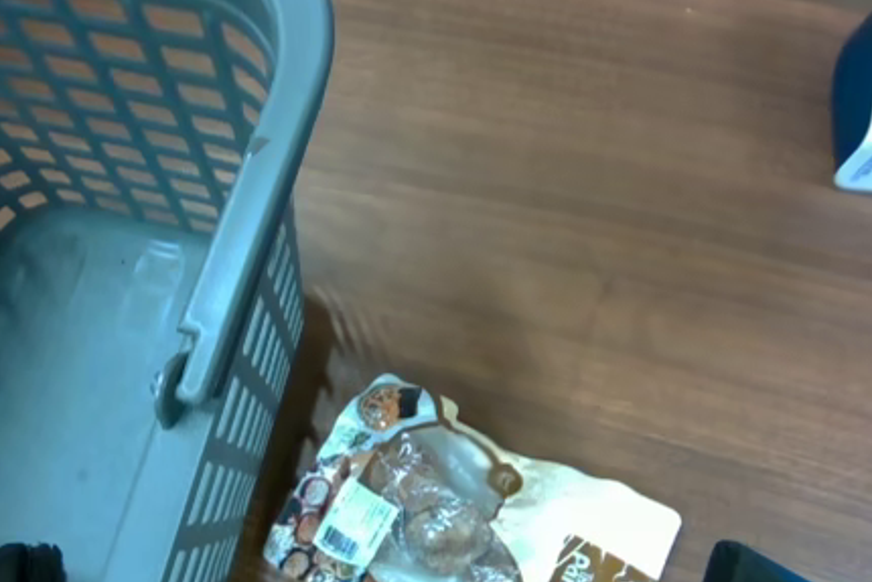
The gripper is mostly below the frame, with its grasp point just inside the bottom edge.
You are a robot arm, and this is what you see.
Would the snack pouch seen at 465,558 remain out ahead of the end effector after it moves 40 centimetres forward?

no

To grab the snack pouch seen at 465,558, do I steer left or right?

My answer: right.

